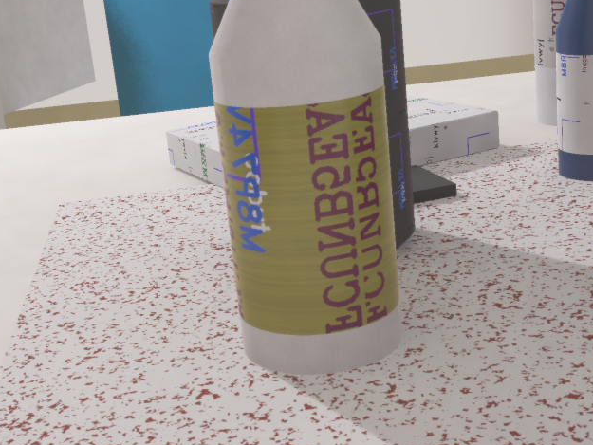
Q: In this picture, how far from the camera is the spot at pixel (260, 321)? Reply in plain English.
A: The camera is separated from the spot at pixel (260, 321) by 35.0 cm.
Q: In this picture, how far from the camera is the spot at pixel (159, 237)? Reply in plain English.
A: The camera is separated from the spot at pixel (159, 237) by 52.0 cm.
Q: In this picture, how far from the camera is the spot at pixel (510, 113)? Reply in plain English.
A: The camera is separated from the spot at pixel (510, 113) by 74.3 cm.
Q: In this picture, how far from the camera is the spot at pixel (139, 64)? Reply in plain English.
A: The camera is separated from the spot at pixel (139, 64) by 202.6 cm.
